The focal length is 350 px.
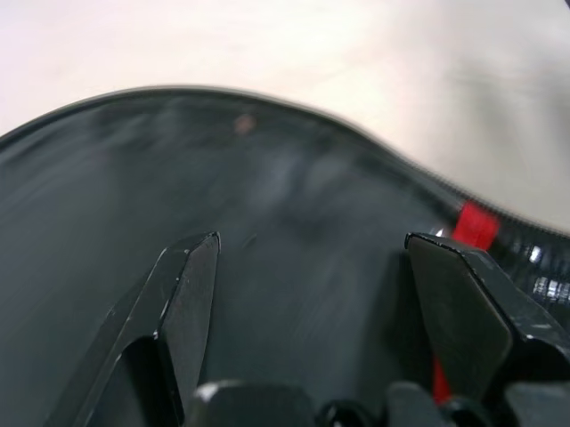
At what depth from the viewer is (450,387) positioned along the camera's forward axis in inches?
2.99

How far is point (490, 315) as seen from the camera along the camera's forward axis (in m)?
0.063

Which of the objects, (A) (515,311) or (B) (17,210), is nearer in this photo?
(A) (515,311)

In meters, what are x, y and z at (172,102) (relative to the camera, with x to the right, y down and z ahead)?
(-0.048, -0.048, 0.148)

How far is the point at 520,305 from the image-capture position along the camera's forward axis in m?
0.062

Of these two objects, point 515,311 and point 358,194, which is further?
point 358,194

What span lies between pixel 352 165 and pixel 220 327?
2.82 inches

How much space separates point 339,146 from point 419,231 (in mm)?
43

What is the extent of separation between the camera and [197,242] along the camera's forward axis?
8.3cm

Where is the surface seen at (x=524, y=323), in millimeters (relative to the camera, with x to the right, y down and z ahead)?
(41, 19, 59)

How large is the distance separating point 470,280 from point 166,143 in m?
0.111

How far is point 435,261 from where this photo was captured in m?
0.086

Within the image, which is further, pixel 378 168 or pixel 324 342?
pixel 378 168

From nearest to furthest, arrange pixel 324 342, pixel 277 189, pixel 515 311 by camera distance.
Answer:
pixel 515 311 < pixel 324 342 < pixel 277 189

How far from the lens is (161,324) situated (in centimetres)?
6.0

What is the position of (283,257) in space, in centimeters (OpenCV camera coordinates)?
(0.0, 1.3, 10.4)

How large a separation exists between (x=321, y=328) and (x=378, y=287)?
2.0 centimetres

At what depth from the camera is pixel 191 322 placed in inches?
2.85

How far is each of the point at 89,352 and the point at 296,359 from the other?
0.047 m

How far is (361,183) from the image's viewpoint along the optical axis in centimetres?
12.1

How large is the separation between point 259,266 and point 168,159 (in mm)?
55

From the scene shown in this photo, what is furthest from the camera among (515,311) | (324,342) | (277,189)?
(277,189)

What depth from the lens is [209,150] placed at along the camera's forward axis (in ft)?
0.427
